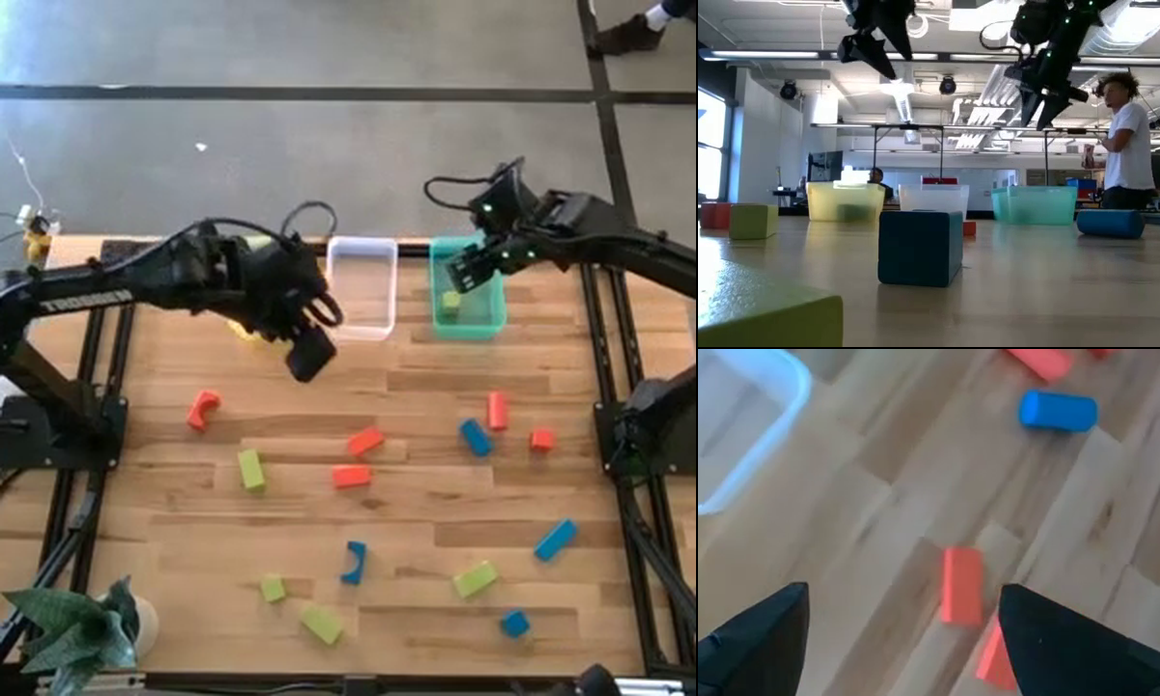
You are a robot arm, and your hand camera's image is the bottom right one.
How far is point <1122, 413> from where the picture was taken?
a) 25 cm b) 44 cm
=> b) 44 cm
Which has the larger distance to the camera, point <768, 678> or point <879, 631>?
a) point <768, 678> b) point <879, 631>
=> b) point <879, 631>
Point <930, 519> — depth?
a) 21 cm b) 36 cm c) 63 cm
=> b) 36 cm
